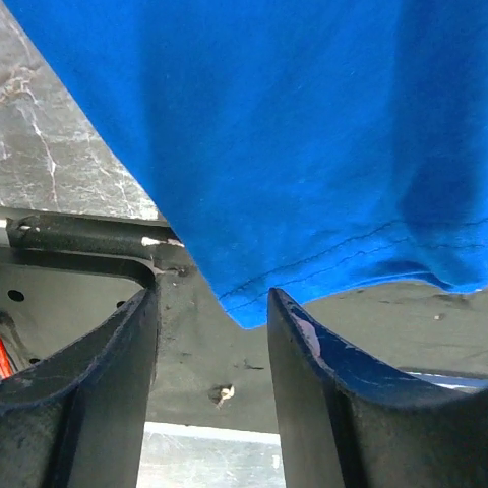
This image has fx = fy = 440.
The T-shirt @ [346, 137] lies to the gripper's right.
Along where the gripper points, the separation between its tips and the T-shirt is 20 mm.
